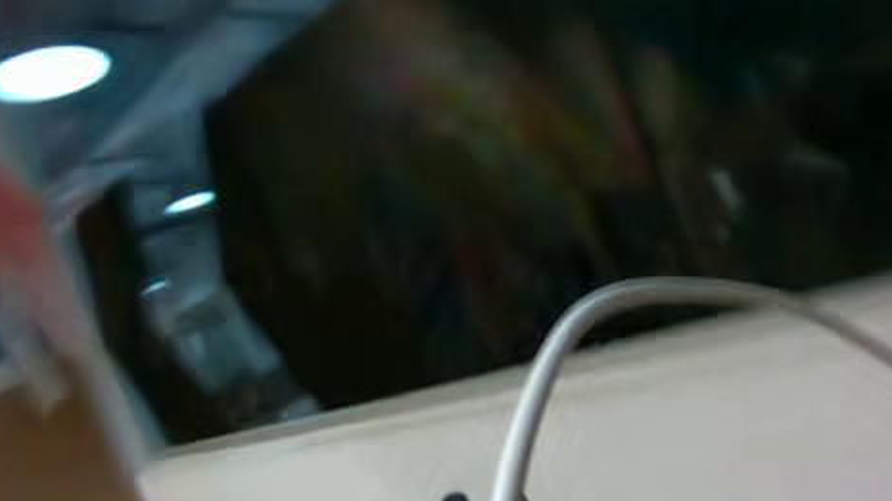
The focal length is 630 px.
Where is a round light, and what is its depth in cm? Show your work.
Position in the image: (45, 71)
Opposite edges: (42, 49), (52, 98)
Span in the image = √((52 - 42)² + (98 - 49)²) = 50 px
Real span ≈ 8.0 cm
Distance from the camera = focal length · real span / span in the image = 630 · 8.0 / 50 = 100.8 cm
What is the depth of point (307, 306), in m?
0.90
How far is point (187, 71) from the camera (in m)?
0.92
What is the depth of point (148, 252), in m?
1.01
